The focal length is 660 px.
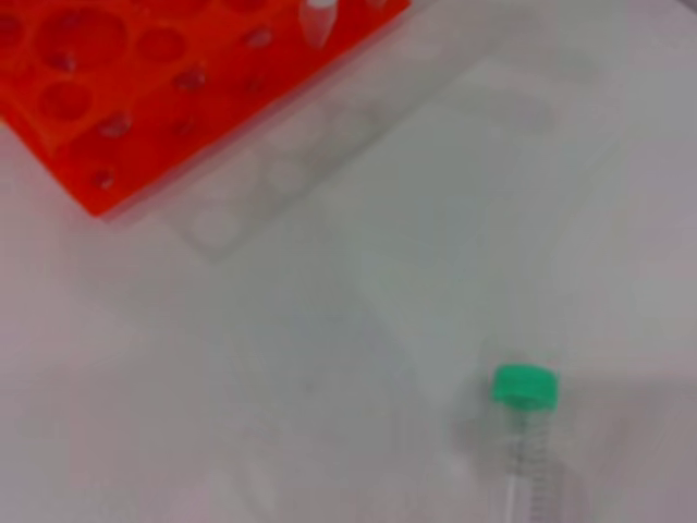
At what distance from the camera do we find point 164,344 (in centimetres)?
24.3

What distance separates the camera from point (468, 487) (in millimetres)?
236

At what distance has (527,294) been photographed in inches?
10.63

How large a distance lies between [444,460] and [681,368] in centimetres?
10.6

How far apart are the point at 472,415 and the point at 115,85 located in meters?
0.173

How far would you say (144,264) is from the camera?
0.833 feet

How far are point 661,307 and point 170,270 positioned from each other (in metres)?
0.200

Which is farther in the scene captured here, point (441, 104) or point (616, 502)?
point (441, 104)

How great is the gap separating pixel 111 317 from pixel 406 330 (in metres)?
0.111

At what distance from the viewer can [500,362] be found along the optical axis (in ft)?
0.843

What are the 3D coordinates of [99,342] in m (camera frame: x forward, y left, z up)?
(0.240, 0.093, -0.029)

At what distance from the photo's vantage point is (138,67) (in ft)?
0.755

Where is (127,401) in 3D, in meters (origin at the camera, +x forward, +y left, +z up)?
(0.233, 0.080, -0.048)

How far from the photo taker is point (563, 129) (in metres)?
0.310

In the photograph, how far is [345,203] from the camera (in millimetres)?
277

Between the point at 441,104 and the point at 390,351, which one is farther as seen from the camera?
the point at 441,104

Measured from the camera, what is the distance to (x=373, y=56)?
0.314 m

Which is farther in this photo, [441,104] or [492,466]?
[441,104]

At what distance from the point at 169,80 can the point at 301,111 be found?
0.075 metres

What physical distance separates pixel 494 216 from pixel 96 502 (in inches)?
7.38

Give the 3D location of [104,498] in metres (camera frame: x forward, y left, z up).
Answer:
(0.219, 0.083, -0.077)
